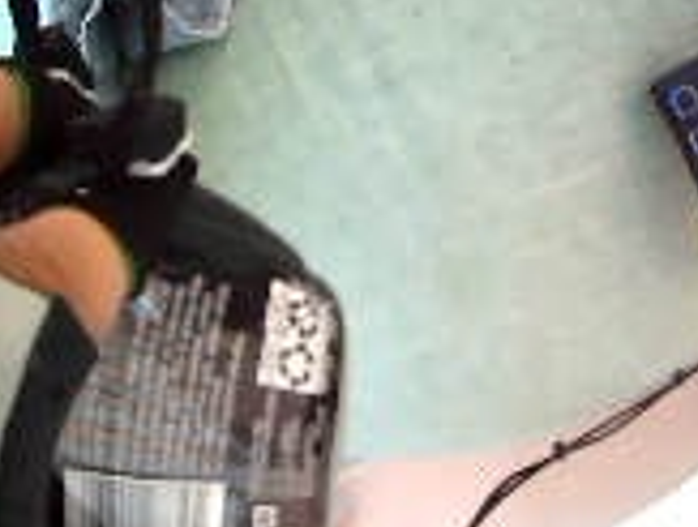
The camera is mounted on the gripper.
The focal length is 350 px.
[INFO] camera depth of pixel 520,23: 0.106 metres.
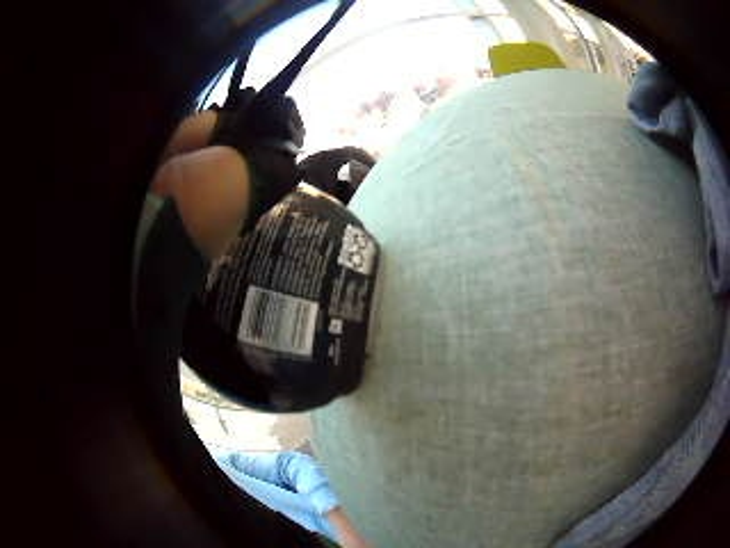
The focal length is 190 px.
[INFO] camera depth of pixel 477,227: 0.095 metres.
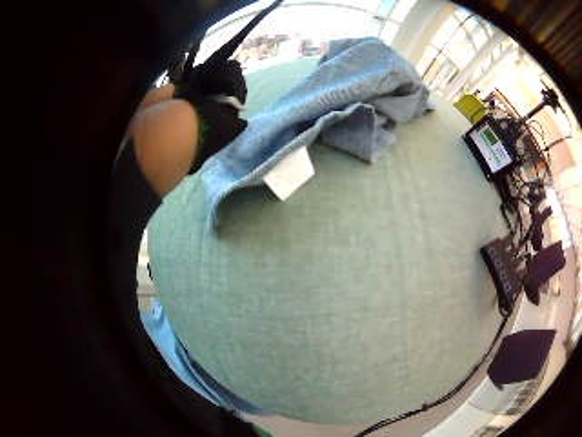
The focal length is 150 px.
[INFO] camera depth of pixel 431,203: 0.158 metres.
